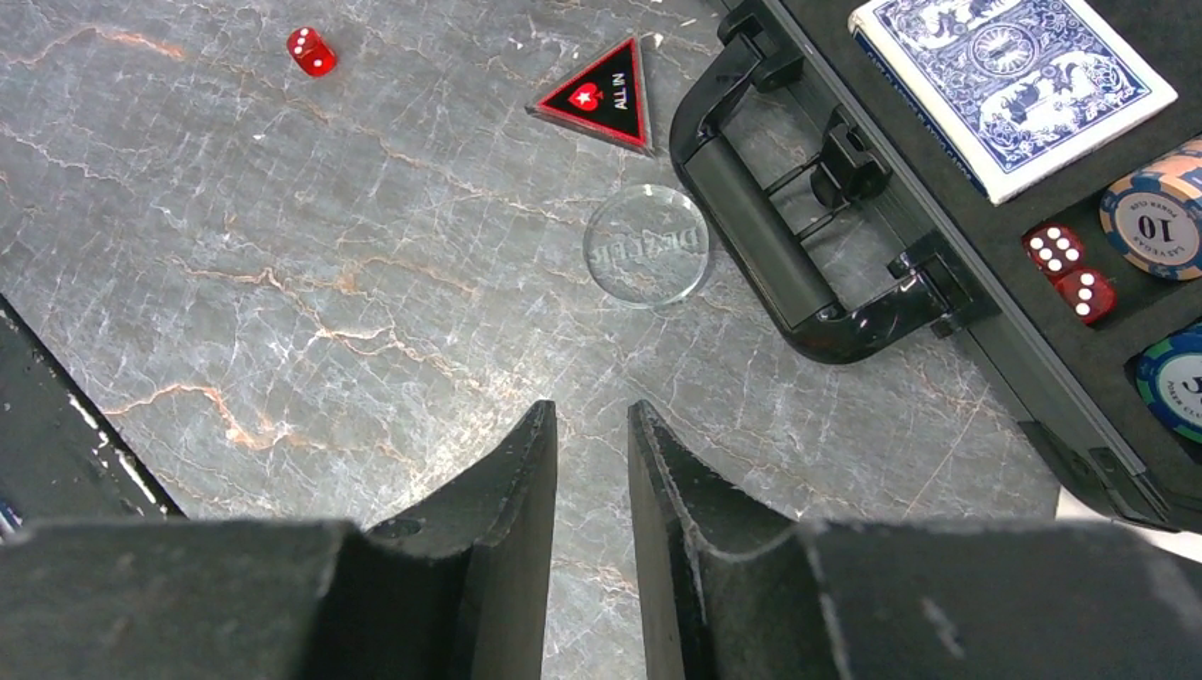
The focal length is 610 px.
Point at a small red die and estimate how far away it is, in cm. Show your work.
Location: (1087, 291)
Opposite edges: (1072, 273), (1105, 314)
Apparent size = sqrt((1105 - 1072)**2 + (314 - 273)**2) = 53 px
Actual size ~ 1.7 cm
Depth = focal length * actual size / apparent size = 610 * 1.7 / 53 = 19.6 cm
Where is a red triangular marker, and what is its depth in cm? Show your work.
Location: (594, 102)
Opposite edges: (527, 109), (644, 95)
Apparent size = sqrt((644 - 527)**2 + (109 - 95)**2) = 118 px
Actual size ~ 5.8 cm
Depth = focal length * actual size / apparent size = 610 * 5.8 / 118 = 30.0 cm
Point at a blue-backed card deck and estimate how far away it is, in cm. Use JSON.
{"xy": [1024, 84], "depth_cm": 21.2}
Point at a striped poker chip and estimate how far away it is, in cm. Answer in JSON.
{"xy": [1170, 360], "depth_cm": 20.0}
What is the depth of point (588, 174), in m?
0.298
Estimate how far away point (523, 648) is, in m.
0.083
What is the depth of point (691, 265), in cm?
27.6
